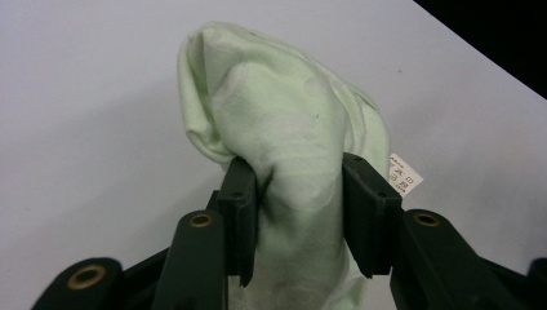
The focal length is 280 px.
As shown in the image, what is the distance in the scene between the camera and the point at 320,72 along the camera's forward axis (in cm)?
9.4

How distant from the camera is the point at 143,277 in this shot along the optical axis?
0.062 metres

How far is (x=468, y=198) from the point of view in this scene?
0.244 metres

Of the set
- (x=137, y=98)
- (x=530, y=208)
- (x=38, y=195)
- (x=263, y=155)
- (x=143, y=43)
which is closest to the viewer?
(x=263, y=155)

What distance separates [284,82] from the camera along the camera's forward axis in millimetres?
87

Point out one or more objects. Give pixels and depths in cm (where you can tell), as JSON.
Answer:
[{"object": "cloth", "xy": [284, 129], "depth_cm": 8.2}, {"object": "small white label", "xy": [405, 177]}]

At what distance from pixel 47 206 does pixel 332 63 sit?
0.259 m

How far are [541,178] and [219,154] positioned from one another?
35.1 centimetres

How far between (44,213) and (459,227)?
0.288 m

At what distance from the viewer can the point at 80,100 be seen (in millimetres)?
191

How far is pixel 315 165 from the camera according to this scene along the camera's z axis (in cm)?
8.1

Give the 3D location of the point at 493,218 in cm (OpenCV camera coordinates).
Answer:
(19.2, 5.6, 24.0)

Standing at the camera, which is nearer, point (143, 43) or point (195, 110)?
point (195, 110)

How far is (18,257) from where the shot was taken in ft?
0.457

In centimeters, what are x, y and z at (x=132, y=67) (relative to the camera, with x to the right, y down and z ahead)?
(-10.9, -6.7, 21.6)

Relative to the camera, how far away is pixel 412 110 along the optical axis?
283 millimetres

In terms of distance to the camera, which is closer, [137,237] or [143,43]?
[137,237]

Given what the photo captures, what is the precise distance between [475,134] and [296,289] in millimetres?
296
